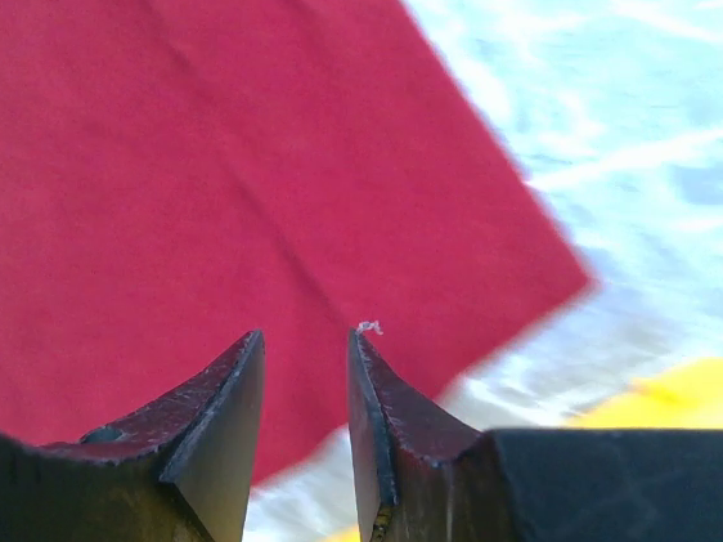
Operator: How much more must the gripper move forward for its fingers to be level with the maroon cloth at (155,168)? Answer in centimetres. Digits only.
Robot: 11.6
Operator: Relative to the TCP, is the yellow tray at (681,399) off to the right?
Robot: Yes.
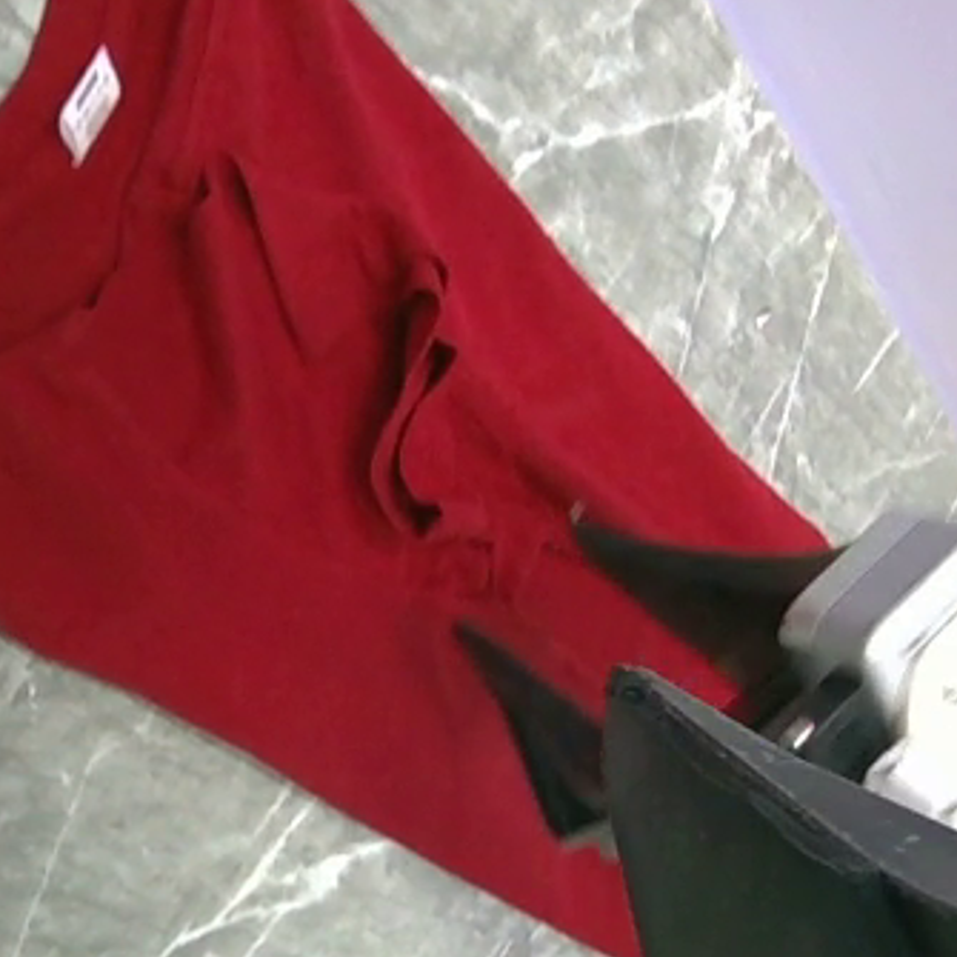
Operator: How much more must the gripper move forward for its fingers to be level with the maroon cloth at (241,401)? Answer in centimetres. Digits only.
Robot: 18.6
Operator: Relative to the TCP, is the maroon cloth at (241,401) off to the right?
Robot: No.
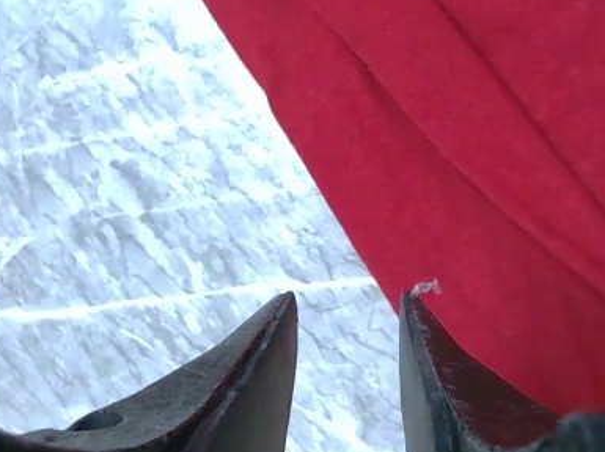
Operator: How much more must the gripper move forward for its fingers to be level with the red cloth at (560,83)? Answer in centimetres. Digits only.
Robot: 9.7
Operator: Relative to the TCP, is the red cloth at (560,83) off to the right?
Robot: Yes.
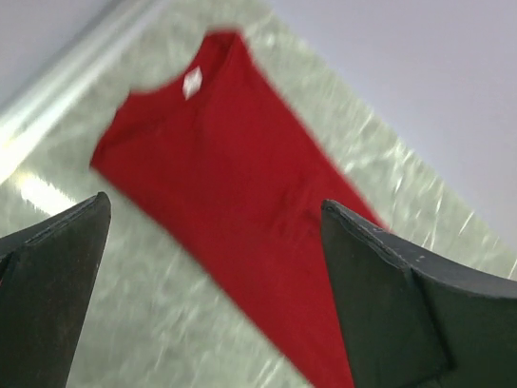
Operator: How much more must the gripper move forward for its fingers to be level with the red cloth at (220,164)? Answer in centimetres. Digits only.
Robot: 20.9
